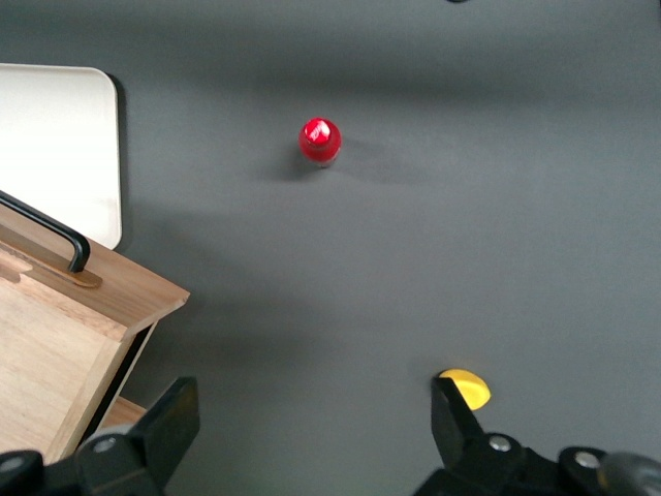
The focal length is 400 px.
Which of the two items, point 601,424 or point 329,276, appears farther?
point 601,424

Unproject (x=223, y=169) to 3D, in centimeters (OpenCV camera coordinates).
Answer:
(-16.9, -11.8, 60.0)

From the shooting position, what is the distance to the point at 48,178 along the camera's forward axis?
594mm

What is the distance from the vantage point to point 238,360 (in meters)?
0.640

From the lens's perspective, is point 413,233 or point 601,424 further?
point 601,424

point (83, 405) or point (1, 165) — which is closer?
point (83, 405)

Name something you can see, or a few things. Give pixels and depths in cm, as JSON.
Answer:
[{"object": "top drawer", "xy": [52, 331], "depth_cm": 41.2}]

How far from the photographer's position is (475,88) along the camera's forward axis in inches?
23.26

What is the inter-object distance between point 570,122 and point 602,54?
0.107 metres

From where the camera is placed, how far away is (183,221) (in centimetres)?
60.9

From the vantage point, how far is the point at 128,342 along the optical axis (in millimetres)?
369

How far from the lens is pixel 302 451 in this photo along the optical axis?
2.176ft

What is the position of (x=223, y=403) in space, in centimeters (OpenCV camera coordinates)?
(-18.3, 25.4, 65.0)

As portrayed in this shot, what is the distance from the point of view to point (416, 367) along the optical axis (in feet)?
2.124

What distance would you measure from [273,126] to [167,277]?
28.4 centimetres

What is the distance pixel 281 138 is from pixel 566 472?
1.858ft

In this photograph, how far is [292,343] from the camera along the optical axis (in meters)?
0.638

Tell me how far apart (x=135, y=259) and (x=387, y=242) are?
39.2 centimetres
